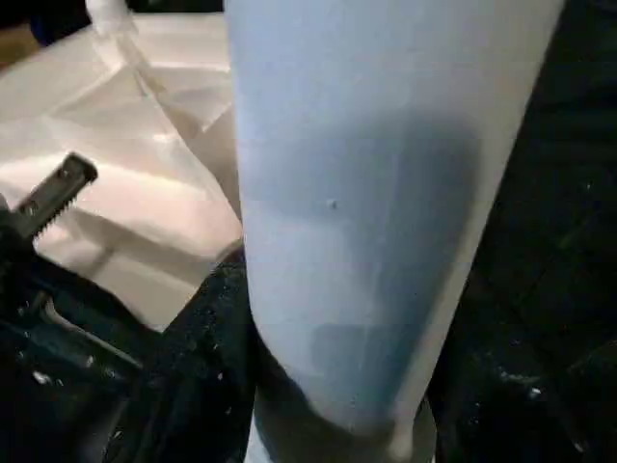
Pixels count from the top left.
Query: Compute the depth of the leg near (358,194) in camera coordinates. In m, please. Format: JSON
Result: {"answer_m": 0.048}
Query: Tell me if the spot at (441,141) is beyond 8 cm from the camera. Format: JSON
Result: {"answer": false}
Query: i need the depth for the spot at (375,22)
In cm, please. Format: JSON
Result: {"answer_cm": 3.8}
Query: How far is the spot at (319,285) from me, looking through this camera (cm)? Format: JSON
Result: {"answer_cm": 5.5}
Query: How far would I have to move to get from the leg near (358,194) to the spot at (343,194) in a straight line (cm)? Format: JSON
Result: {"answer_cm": 0.2}
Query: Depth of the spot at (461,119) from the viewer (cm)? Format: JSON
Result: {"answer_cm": 4.3}
